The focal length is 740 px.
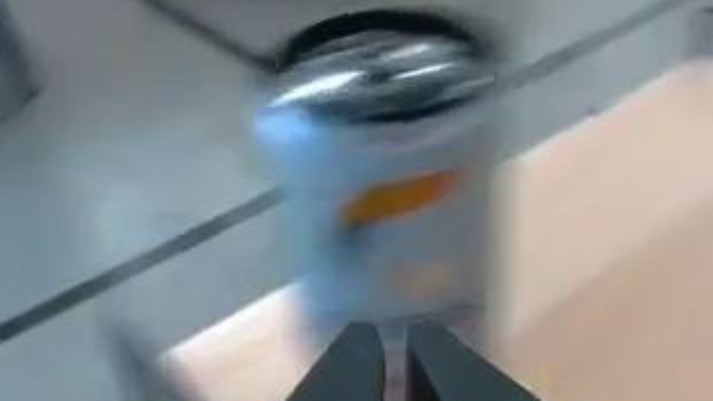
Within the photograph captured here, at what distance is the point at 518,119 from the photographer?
7.726 feet

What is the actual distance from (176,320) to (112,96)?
4.173 ft

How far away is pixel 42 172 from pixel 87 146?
0.575ft

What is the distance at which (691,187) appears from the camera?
37.1cm

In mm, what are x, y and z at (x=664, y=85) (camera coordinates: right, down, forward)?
(184, -69, 456)

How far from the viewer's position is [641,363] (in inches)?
11.27

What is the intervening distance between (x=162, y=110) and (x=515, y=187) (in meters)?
2.379

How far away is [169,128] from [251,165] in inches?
16.16

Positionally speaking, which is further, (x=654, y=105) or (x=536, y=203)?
(x=654, y=105)

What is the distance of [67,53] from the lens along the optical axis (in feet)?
10.158

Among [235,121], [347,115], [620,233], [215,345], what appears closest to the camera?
[347,115]

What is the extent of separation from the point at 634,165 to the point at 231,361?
0.231 m

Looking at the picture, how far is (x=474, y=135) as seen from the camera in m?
0.169

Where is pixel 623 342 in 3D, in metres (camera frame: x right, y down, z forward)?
(0.105, 0.056, 0.294)

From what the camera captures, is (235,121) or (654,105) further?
(235,121)

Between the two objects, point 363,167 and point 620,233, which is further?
point 620,233

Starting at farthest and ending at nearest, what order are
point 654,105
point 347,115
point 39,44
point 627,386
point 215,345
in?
point 39,44 > point 654,105 > point 215,345 > point 627,386 > point 347,115

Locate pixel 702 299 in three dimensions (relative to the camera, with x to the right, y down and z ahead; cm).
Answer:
(14.2, 4.1, 31.0)

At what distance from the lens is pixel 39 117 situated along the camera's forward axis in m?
2.668

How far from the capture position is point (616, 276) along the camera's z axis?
325 millimetres

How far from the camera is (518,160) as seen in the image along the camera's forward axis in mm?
404

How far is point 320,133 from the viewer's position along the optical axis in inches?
6.28

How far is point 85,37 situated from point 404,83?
10.997ft
